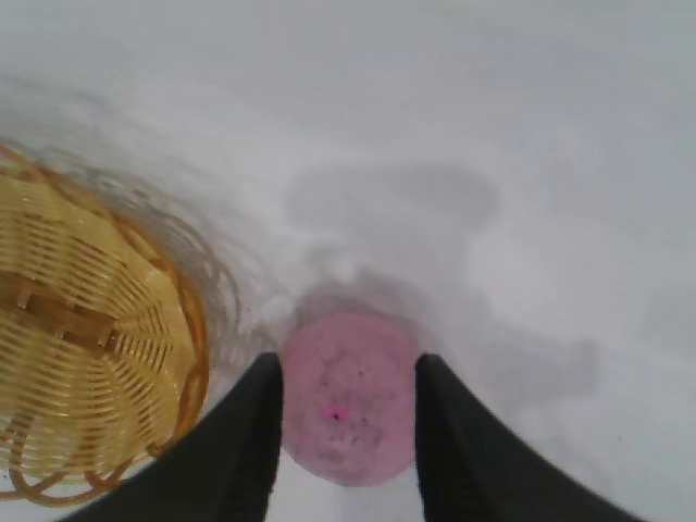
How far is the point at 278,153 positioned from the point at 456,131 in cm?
6.9

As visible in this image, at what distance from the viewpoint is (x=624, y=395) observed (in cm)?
20.7

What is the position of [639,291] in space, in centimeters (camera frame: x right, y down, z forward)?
(10.6, 1.6, 20.7)

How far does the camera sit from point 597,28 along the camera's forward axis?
208mm

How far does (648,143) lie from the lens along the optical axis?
0.21 m

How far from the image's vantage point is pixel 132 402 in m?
0.21

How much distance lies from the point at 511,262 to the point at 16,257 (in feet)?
0.63

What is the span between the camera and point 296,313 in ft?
0.71

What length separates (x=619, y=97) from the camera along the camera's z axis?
208mm

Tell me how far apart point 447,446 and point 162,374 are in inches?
5.58

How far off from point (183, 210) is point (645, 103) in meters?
0.18

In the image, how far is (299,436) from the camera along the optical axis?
188mm

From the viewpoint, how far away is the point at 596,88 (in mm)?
208

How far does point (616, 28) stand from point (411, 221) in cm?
10.3

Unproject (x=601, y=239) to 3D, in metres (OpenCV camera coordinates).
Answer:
(0.093, -0.003, 0.208)

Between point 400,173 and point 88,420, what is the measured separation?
6.05 inches

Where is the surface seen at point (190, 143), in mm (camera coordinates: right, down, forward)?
(-64, -42, 222)

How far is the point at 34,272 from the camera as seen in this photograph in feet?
0.71
